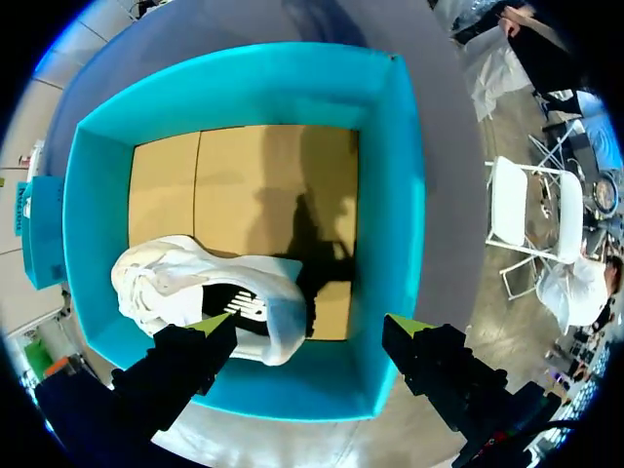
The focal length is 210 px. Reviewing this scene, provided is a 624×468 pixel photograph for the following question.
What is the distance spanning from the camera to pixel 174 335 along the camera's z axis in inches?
2.56

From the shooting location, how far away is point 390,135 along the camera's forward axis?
136mm

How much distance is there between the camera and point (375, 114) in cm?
16.3

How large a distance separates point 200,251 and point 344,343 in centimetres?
22.5

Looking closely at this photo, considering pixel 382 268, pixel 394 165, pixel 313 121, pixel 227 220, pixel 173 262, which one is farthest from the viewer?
pixel 227 220

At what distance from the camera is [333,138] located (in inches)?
9.30

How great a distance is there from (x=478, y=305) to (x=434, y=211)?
0.209 metres

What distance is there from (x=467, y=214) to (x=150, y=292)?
0.414 m

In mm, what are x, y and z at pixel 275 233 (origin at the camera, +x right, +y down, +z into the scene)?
(-42, -6, 247)

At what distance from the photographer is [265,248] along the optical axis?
24.8cm

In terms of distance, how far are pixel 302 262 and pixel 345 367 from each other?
0.137m

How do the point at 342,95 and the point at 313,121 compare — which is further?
the point at 313,121

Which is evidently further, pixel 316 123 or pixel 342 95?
pixel 316 123

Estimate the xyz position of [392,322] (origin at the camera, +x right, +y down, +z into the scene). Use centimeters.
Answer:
(4.2, 4.3, 9.5)

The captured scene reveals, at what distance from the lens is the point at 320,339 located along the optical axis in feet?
0.850

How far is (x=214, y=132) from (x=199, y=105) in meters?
0.068

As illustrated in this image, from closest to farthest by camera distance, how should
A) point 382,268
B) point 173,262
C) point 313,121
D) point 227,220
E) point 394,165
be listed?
point 394,165, point 382,268, point 173,262, point 313,121, point 227,220

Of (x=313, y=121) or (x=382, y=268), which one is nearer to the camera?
(x=382, y=268)

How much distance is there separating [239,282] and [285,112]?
0.187 metres

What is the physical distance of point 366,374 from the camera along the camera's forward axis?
16.1cm

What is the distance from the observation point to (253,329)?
0.673ft

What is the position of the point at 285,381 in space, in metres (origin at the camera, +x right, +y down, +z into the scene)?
(-0.025, 0.141, 0.167)

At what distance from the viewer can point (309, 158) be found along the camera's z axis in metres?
0.239
